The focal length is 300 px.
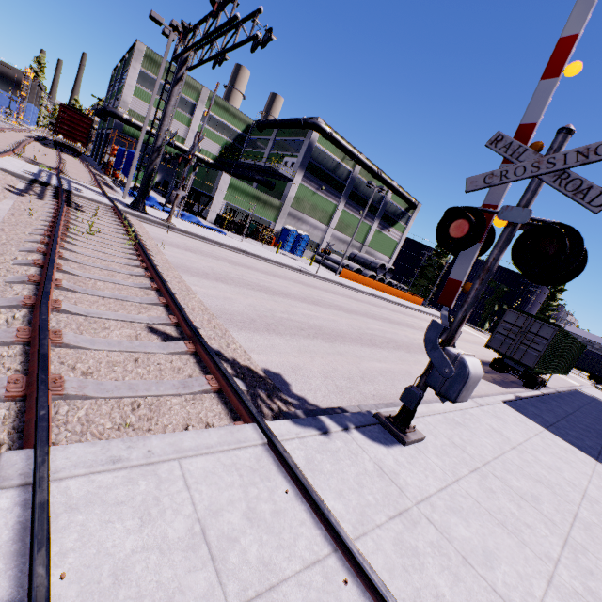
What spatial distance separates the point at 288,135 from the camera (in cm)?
3766

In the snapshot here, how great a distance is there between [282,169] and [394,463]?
3402 centimetres

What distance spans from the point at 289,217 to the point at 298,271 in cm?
1574

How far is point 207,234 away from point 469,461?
1826 cm

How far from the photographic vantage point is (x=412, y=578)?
8.85 ft

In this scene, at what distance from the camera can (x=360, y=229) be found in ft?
146

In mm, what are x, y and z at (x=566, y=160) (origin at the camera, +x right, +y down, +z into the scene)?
(3566, -1887, 4039)

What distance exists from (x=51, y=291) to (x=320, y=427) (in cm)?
475

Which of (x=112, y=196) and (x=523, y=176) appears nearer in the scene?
(x=523, y=176)

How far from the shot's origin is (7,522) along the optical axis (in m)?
1.89

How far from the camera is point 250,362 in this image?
5.83m

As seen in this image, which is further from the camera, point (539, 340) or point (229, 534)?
point (539, 340)

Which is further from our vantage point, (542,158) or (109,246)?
(109,246)

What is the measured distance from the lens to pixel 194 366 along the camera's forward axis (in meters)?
4.72

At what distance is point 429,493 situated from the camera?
3934 millimetres

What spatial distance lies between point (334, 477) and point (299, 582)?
50.2 inches

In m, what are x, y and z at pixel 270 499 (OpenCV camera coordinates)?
(-0.29, 1.88, 2.84)

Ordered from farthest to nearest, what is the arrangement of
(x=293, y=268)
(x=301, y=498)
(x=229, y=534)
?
(x=293, y=268) > (x=301, y=498) > (x=229, y=534)

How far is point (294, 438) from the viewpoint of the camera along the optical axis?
12.6ft

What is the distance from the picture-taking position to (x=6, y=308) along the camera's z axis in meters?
4.16

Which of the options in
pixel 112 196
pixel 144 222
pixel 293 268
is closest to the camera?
pixel 144 222

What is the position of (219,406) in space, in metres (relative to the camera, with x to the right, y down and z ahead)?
(-1.09, 1.42, 4.05)

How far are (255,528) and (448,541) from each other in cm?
225
